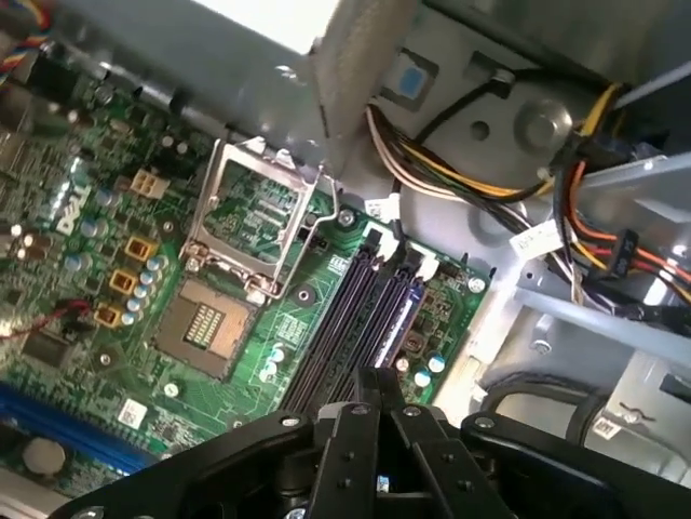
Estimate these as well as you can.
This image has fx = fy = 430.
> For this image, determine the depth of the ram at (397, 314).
Relative to the camera, the ram at (397, 314) sits at a depth of 20.6 centimeters.
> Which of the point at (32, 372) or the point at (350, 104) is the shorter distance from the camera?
For the point at (32, 372) versus the point at (350, 104), closer to the camera is the point at (350, 104).
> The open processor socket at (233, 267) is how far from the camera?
The camera is separated from the open processor socket at (233, 267) by 20.4 centimeters.
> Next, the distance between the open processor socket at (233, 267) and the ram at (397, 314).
The straight-line distance between the open processor socket at (233, 267) and the ram at (397, 314) is 8.2 centimeters.
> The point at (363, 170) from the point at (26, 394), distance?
The actual distance between the point at (363, 170) and the point at (26, 394) is close to 20.8 centimeters.
